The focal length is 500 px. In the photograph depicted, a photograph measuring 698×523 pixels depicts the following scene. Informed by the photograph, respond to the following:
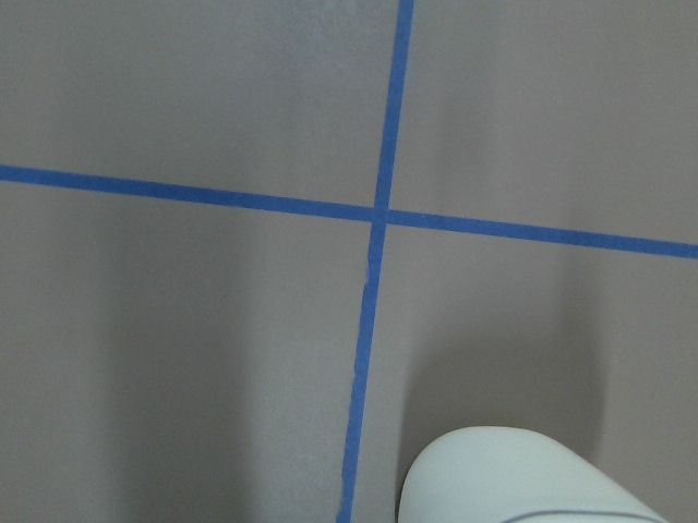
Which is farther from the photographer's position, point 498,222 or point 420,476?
point 498,222

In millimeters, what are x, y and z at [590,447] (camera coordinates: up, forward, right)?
(-134, 359, 171)

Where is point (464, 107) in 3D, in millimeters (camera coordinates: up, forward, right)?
(103, 340, 77)

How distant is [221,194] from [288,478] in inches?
7.82

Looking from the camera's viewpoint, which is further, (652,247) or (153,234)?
(652,247)

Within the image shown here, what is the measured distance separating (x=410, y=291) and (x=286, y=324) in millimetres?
87

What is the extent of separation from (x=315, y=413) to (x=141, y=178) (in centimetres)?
19.5

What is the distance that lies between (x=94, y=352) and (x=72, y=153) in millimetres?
131

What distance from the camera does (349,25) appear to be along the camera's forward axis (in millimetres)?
332

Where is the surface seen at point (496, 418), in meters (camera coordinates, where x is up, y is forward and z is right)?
(-0.111, 0.353, 0.102)

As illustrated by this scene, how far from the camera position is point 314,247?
339mm

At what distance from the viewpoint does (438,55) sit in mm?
337

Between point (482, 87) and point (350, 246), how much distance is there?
0.14m

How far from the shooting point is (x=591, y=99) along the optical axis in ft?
1.13

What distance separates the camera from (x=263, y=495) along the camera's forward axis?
0.34 metres

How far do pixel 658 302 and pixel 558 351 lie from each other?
0.08m

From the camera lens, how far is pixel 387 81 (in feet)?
1.10

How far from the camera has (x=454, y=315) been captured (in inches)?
13.68

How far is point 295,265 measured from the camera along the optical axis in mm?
338

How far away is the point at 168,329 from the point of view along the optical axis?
13.20 inches

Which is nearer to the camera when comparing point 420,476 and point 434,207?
point 420,476
